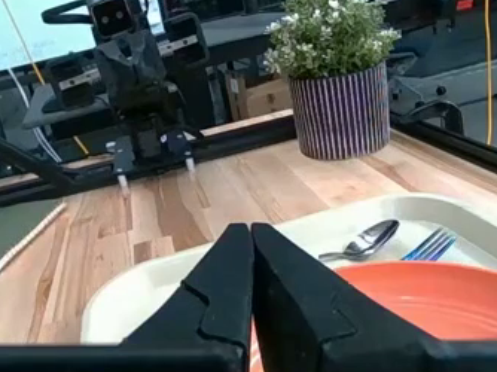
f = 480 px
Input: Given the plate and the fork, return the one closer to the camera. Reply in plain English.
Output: Looks like the plate.
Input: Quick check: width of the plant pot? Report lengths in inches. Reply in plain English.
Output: About 5.2 in across.
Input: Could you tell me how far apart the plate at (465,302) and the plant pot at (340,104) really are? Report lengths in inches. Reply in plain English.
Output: Roughly 13.9 in.
